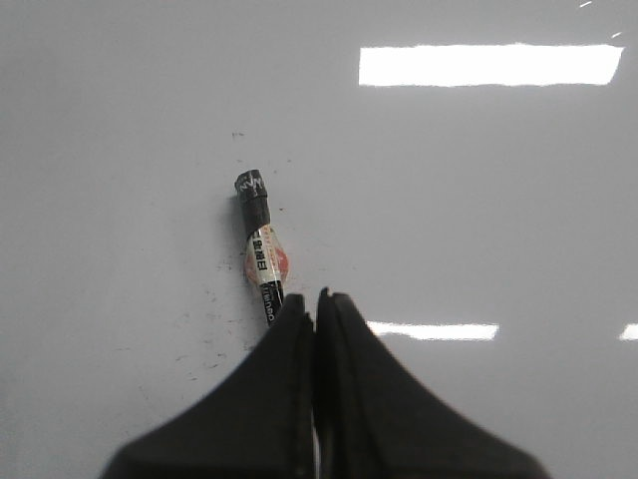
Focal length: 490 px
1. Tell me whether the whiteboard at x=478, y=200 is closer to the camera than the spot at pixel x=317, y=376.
No.
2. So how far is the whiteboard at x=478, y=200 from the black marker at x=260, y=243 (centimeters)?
About 16.8 cm apart.
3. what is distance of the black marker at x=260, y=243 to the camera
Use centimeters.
I'd estimate 32.8 cm.
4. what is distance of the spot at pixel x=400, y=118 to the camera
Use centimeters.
It's 38.6 cm away.
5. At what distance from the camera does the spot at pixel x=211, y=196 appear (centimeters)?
The spot at pixel x=211, y=196 sits about 36.3 cm away.
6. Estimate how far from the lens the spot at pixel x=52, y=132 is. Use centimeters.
About 37.1 cm from the camera.
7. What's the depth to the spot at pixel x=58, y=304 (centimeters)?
The depth is 33.7 cm.
